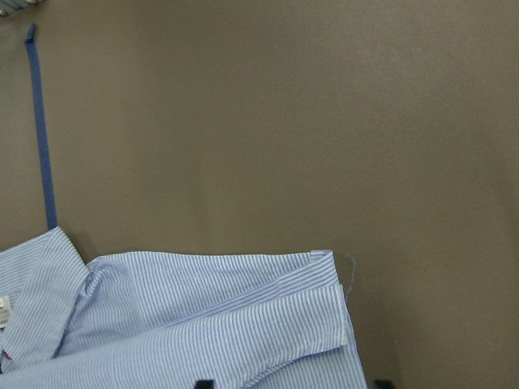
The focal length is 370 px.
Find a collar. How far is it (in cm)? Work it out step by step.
Location: (44, 273)
Edge pixels: (43, 234), (45, 360)
Size in the image = sqrt((45 - 43)^2 + (360 - 234)^2) = 126 px
True size ≈ 10.0 cm
Depth = focal length * true size / size in the image = 370 * 10.0 / 126 = 29.4 cm
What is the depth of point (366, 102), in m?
0.252
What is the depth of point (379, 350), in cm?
23.7
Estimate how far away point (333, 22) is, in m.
0.265
